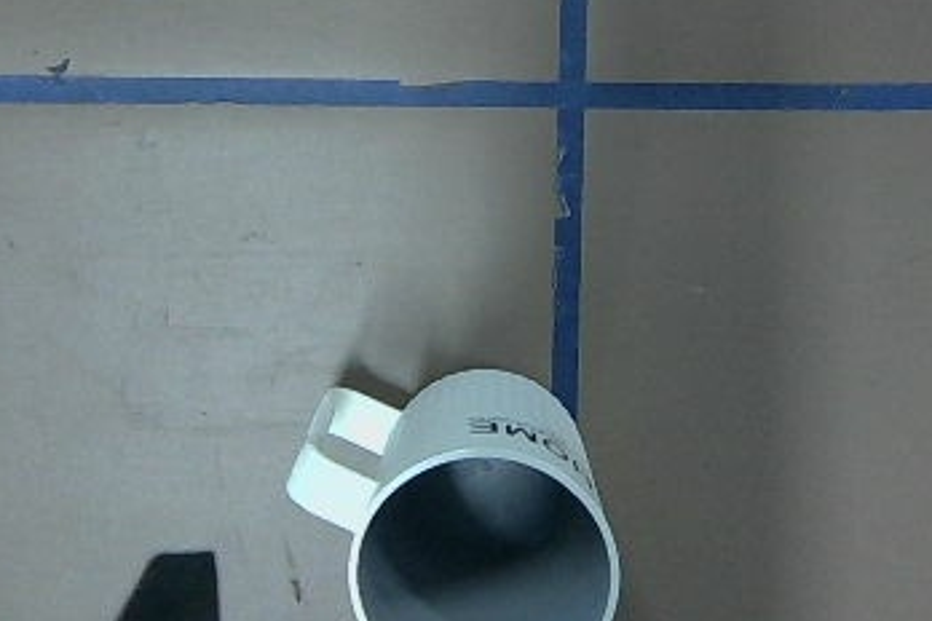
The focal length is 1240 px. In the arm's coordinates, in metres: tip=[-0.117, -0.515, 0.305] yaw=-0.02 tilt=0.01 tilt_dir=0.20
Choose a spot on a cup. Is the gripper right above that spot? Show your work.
Cup: at (464, 493)
Going straight down, the gripper lands at: (518, 207)
Error right in the picture: about -0.021 m
Error up in the picture: about -0.109 m
Picture right, in the arm's axes = (cos(yaw), sin(yaw)) = (cos(-0.02), sin(-0.02)) = (1.000, -0.020)
Picture up, in the arm's axes = (-sin(yaw), cos(yaw)) = (0.020, 1.000)
Move = error right * picture right + error up * picture up = -0.021 * (1.000, -0.020) + (-0.109) * (0.020, 1.000) = (-0.023, -0.109) m
Goal = tip + move = (-0.117, -0.515) + (-0.023, -0.109) = (-0.140, -0.624) m
Length of the move = sqrt((-0.023)^2 + (-0.109)^2) = 0.111 m
Lined up (within 0.02 m)? 0.111 >= 0.02, so no
